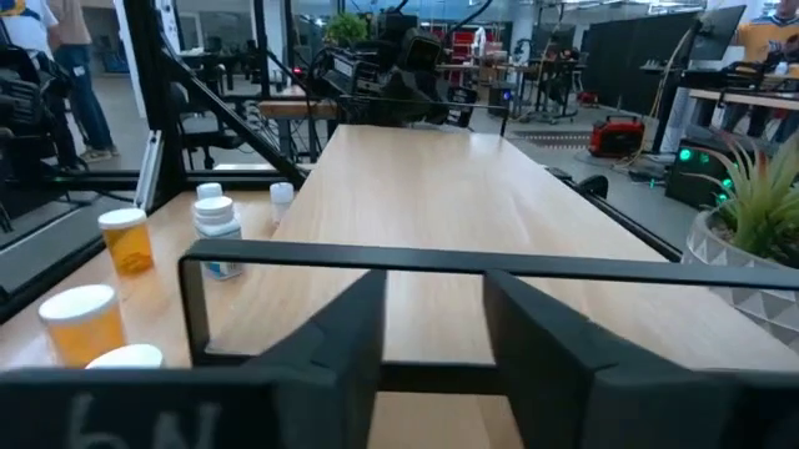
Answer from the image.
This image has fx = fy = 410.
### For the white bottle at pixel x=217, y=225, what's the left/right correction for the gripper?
Left: 8.0 in.

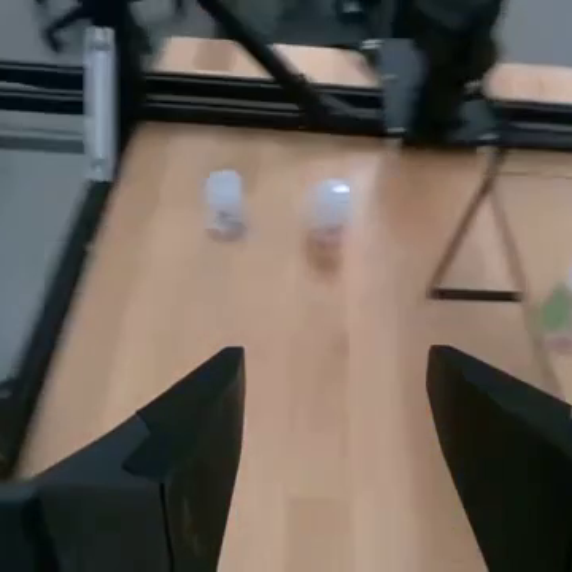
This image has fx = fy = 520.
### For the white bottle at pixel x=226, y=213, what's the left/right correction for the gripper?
Left: 3.1 in.

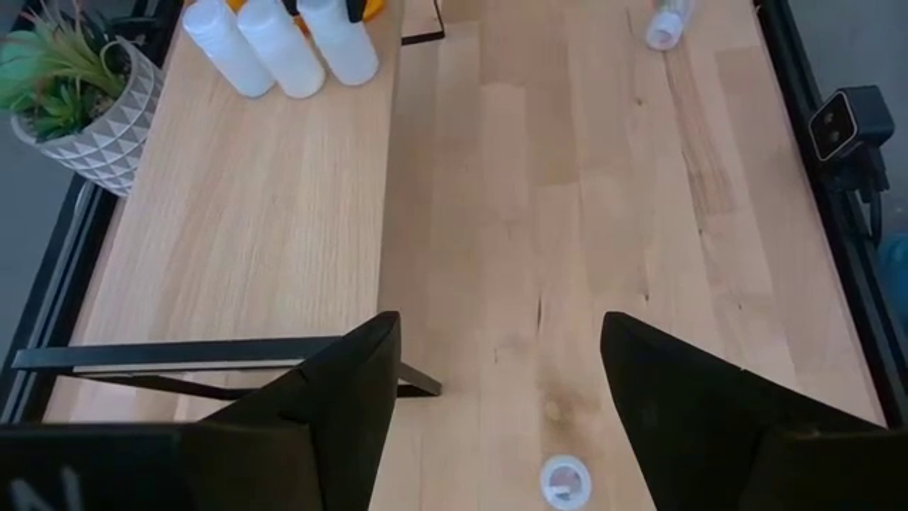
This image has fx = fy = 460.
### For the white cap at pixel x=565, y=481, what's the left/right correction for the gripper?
Right: 2.6 in.

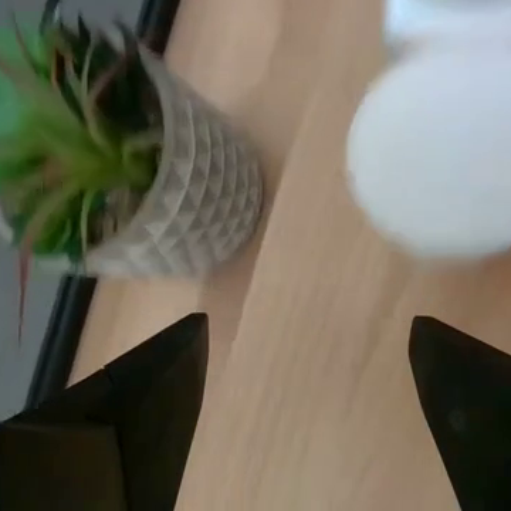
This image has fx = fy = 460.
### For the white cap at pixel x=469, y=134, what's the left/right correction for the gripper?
Right: 1.2 in.

